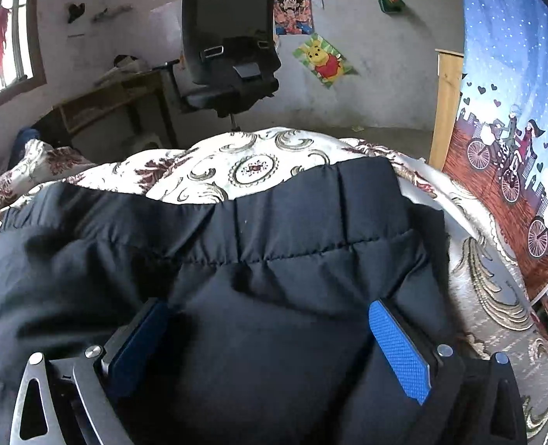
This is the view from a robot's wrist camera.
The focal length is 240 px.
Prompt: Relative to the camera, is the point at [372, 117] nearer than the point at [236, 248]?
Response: No.

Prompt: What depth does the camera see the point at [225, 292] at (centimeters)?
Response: About 10.6 centimeters.

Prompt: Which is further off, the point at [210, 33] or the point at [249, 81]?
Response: The point at [249, 81], it's more distant.

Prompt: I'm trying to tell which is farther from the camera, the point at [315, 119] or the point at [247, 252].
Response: It would be the point at [315, 119].

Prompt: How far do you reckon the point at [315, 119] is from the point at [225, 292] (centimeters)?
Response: That's roughly 179.3 centimeters.

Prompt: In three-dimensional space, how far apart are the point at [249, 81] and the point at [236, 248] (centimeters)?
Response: roughly 92.0 centimeters

